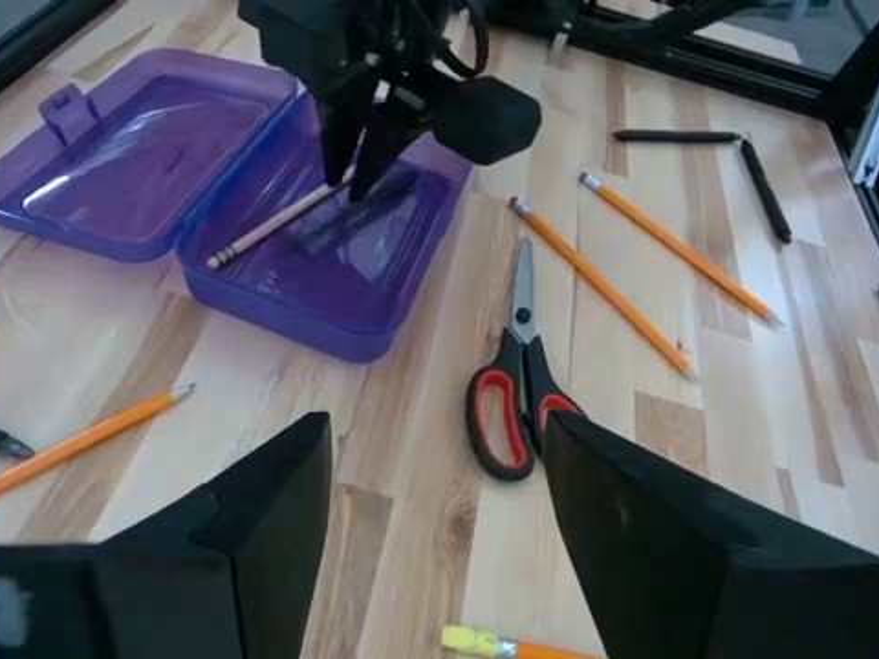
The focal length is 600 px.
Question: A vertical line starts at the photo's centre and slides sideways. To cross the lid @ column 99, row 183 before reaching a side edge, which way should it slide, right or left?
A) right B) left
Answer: B

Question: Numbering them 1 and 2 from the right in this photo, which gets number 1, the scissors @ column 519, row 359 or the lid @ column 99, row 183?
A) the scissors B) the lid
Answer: A

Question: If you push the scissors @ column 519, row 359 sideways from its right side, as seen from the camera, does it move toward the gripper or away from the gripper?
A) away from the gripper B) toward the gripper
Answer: B

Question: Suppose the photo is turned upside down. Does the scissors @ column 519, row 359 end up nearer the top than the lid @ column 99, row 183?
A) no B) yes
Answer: B

